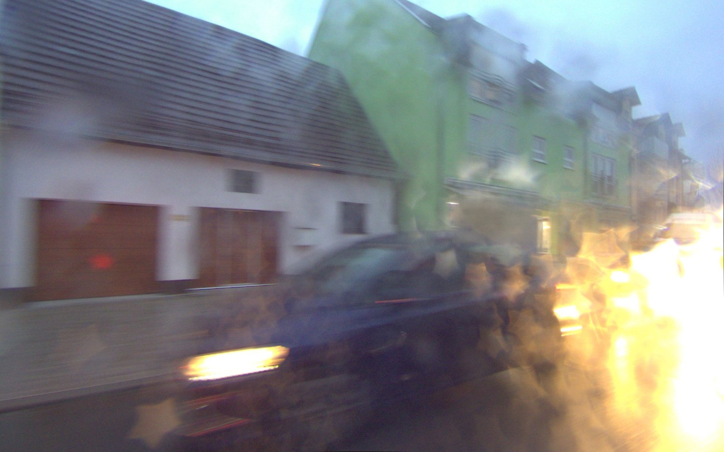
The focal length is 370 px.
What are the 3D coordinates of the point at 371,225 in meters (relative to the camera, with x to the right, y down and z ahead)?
(0.22, -0.10, 12.80)

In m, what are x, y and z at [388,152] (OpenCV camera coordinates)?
(0.89, -2.79, 14.11)

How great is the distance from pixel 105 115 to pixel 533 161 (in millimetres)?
15593

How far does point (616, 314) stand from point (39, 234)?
1202cm

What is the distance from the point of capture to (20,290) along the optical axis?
745cm

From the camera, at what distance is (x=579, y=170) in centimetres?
1884

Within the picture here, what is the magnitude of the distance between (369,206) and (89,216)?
25.4 ft

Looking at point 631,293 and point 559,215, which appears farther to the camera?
point 559,215

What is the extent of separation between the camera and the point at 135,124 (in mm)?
8495

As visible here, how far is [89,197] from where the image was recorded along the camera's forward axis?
27.0ft

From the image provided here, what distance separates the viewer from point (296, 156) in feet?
35.4

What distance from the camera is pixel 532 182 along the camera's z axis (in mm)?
16353

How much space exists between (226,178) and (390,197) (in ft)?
19.5

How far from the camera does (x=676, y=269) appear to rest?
276 inches

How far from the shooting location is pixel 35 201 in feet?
25.5

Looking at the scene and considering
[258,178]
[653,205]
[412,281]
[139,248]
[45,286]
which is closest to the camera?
[412,281]

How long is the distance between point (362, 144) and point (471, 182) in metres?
4.24

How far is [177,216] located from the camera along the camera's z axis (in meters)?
9.15

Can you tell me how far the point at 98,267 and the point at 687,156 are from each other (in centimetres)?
4140

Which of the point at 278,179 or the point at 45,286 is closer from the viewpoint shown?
the point at 45,286

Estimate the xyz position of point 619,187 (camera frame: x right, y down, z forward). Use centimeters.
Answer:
(1485, -233, 2161)

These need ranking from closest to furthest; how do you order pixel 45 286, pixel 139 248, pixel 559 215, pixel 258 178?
pixel 45 286 < pixel 139 248 < pixel 258 178 < pixel 559 215

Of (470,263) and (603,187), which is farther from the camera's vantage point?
(603,187)
